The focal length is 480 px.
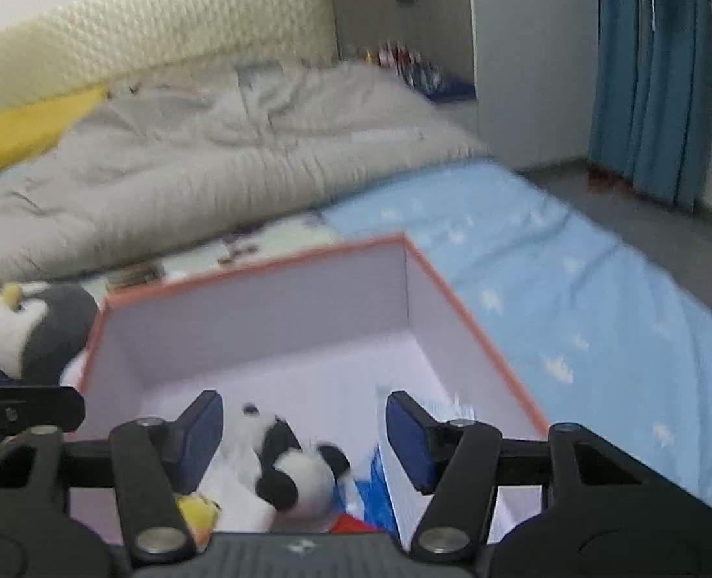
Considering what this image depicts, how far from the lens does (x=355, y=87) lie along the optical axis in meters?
1.232

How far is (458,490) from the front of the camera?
7.2 cm

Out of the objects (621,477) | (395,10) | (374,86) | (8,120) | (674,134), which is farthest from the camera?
(395,10)

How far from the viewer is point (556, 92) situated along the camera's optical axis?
1909 mm

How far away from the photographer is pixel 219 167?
0.735m

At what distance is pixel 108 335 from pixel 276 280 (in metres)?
0.170

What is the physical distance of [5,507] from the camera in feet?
0.167

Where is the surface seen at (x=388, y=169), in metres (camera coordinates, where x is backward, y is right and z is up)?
(-0.851, 0.061, 0.214)

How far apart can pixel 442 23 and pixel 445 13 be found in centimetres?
5.8

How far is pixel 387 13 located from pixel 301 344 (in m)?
1.898

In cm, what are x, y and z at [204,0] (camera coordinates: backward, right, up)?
(-159.7, -57.3, 114.8)

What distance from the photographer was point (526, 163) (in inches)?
81.28

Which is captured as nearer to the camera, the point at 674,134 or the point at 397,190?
the point at 397,190

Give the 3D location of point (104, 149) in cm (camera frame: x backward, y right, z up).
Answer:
(-97.7, -57.6, 32.7)

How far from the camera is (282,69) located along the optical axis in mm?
1648

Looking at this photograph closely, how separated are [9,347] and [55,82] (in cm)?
166.8

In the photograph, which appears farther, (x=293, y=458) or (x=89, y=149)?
(x=89, y=149)

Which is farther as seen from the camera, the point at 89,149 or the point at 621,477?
the point at 89,149

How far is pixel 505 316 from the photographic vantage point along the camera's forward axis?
0.529 metres

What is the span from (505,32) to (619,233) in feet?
3.005

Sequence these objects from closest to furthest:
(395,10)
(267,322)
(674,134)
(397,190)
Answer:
(267,322) → (397,190) → (674,134) → (395,10)

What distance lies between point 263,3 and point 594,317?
5.828ft

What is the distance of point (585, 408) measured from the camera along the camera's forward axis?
404mm
